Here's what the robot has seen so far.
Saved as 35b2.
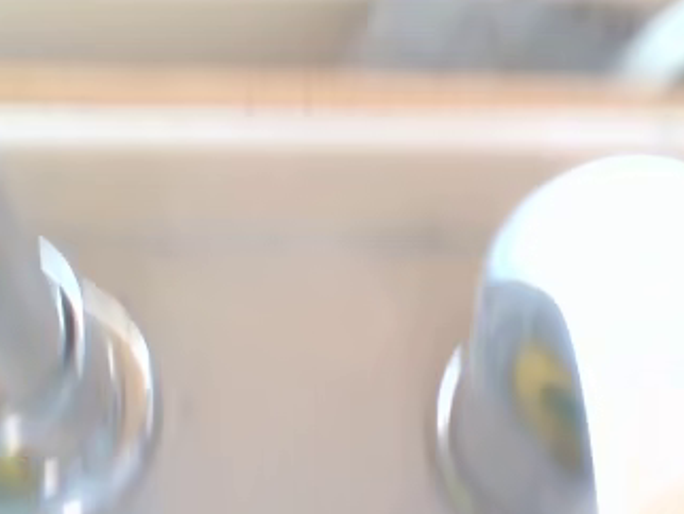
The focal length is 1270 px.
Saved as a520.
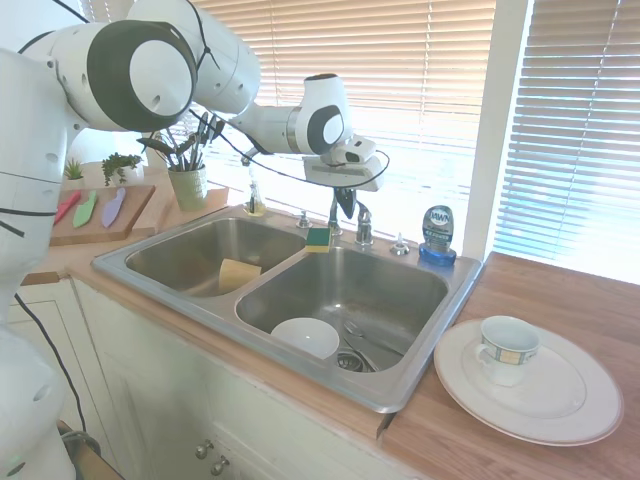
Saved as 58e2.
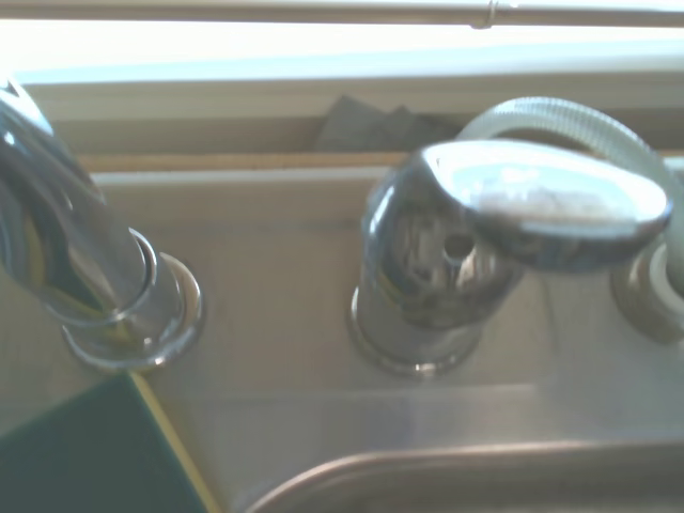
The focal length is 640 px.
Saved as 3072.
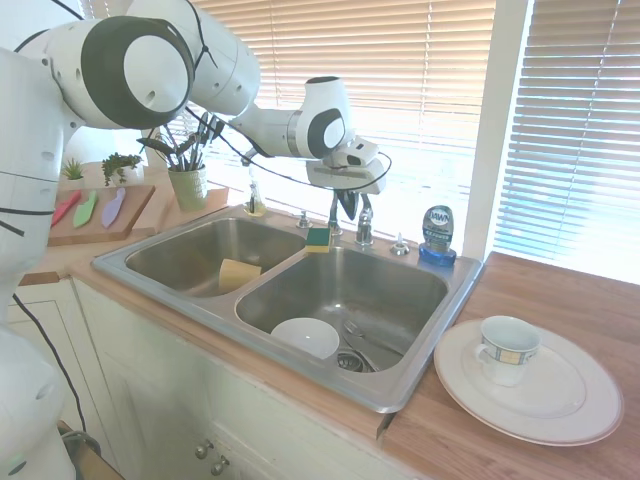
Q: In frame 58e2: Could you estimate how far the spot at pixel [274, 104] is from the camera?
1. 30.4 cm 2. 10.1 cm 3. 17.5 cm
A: 1.
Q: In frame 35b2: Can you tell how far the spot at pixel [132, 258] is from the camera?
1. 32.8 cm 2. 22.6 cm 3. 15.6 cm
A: 2.
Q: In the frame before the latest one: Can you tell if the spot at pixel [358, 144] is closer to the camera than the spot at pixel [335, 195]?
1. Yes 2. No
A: 2.
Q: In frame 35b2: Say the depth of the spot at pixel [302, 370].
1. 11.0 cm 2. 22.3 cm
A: 2.
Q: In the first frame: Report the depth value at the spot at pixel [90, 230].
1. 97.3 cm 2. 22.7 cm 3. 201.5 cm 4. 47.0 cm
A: 2.
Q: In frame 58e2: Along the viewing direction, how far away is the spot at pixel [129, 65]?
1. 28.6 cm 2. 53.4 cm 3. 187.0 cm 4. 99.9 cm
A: 1.
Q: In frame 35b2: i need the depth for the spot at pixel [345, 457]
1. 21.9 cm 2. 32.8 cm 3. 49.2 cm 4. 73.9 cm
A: 1.
